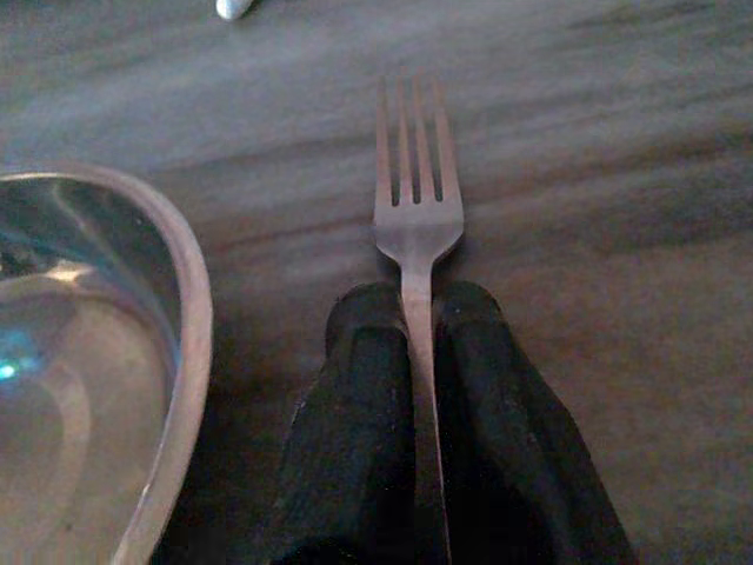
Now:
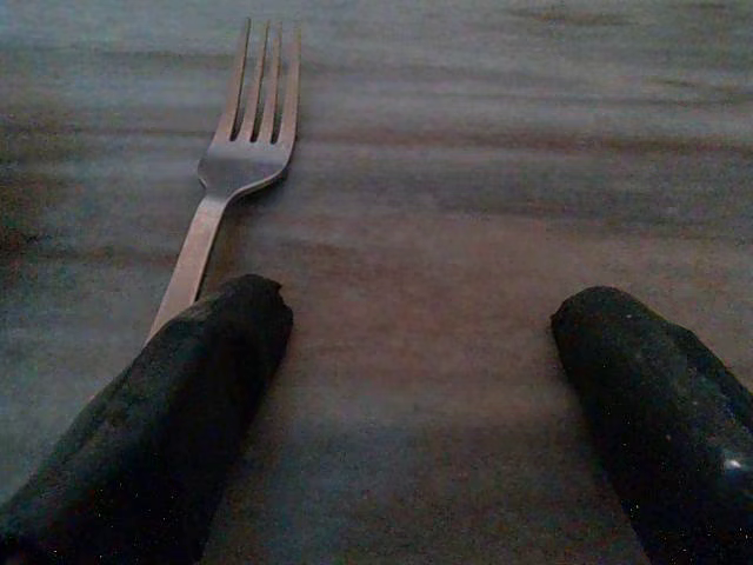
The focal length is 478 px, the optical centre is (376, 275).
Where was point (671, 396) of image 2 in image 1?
on the gripper
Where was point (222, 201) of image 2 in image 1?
moved
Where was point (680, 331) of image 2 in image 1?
on the gripper
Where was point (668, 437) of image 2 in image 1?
on the gripper
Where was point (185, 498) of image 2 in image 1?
on the gripper
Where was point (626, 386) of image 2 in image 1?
on the gripper
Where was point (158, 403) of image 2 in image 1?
on the gripper
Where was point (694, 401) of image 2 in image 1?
on the gripper
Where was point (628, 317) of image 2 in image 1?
on the gripper
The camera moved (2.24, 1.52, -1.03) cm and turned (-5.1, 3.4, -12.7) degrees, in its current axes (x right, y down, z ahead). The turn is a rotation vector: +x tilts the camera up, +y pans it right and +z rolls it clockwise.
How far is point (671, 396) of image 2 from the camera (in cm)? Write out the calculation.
In image 1: it moves with the camera, so can't triangulate
Depth by eye ≈ 6.3 cm
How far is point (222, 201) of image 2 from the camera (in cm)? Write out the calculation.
In image 1: it moved, so can't triangulate
Depth by eye ≈ 11.5 cm
